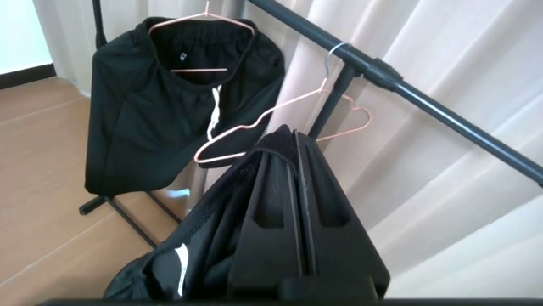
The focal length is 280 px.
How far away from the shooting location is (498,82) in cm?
51.2

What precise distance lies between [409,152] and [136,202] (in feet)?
4.30

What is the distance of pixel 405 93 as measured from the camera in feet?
1.33

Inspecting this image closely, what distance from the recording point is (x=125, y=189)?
77.6 cm

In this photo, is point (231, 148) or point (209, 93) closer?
point (209, 93)

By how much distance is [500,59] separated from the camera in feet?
1.65

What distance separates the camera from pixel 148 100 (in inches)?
24.47

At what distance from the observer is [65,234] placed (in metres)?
1.22

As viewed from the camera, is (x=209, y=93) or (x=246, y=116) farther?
(x=246, y=116)

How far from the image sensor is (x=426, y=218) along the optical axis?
0.73 meters

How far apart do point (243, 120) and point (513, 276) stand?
0.78 meters

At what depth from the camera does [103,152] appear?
26.33 inches

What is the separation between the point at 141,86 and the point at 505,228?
86.0cm

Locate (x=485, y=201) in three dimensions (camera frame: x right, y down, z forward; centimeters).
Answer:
(47.3, 10.5, 61.6)

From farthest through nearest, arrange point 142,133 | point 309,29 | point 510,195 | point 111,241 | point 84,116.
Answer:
1. point 84,116
2. point 111,241
3. point 142,133
4. point 510,195
5. point 309,29

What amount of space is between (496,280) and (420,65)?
56.7 centimetres

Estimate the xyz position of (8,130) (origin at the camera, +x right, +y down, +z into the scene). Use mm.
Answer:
(-1406, -129, 1440)

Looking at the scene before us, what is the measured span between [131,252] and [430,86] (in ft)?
4.39

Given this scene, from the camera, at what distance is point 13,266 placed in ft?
3.51

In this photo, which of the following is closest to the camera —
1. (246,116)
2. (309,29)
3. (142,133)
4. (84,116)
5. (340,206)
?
(340,206)

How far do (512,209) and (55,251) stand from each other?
1.57 m

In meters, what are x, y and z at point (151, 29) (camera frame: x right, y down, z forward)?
(-0.245, -0.252, 0.550)

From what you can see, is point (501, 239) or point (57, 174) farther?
point (57, 174)
